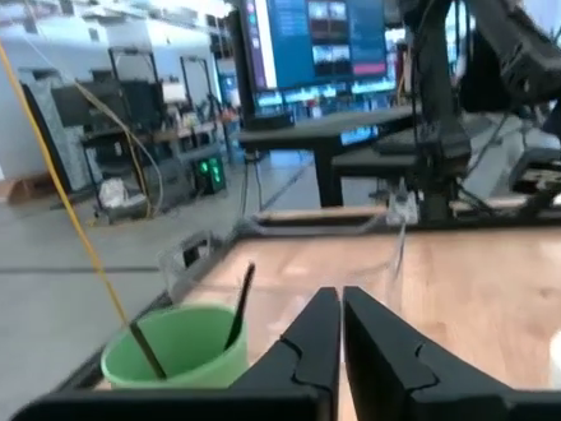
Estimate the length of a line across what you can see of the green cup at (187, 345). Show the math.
True span ≈ 8.7 cm
Opposite edges: (109, 345), (246, 345)
Apparent span = 246 − 109 = 137 px
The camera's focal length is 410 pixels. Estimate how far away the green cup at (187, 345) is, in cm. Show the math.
Distance = focal length × true span / apparent span = 410 × 8.7 / 137 = 26.0 cm
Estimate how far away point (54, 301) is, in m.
2.695
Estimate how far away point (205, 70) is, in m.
5.316
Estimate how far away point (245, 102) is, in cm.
129.2
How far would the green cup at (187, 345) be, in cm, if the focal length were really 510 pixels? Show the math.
Distance = focal length × true span / apparent span = 510 × 8.7 / 137 = 32.4 cm
